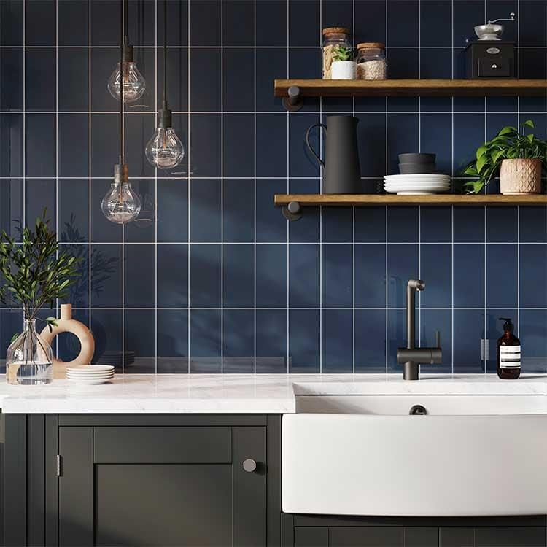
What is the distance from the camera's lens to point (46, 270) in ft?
8.74

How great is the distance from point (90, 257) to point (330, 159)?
3.03 feet

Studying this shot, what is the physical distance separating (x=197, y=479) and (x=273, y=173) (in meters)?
1.14

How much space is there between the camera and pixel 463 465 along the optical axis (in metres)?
2.14

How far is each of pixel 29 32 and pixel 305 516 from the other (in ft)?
6.31

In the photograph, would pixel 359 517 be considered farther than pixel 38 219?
No

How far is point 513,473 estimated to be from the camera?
7.06ft

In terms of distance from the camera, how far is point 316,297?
279 cm

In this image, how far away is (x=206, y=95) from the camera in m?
2.78

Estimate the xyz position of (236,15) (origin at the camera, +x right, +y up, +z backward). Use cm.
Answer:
(-13, 93, -278)

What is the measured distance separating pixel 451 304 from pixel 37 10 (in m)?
1.82

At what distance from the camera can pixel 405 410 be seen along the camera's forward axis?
2.55 meters

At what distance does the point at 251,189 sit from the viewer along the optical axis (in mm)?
2789

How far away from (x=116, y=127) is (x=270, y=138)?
1.82ft

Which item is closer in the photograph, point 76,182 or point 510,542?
point 510,542

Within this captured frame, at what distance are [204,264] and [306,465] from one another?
92 cm

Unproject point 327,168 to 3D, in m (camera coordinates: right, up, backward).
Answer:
(0.19, 0.36, -2.65)

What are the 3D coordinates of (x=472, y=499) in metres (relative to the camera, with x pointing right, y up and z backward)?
(0.55, -0.63, -2.15)

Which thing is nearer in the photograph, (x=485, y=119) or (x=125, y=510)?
(x=125, y=510)

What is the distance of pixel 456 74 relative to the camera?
9.14ft

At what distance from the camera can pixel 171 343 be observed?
279 centimetres
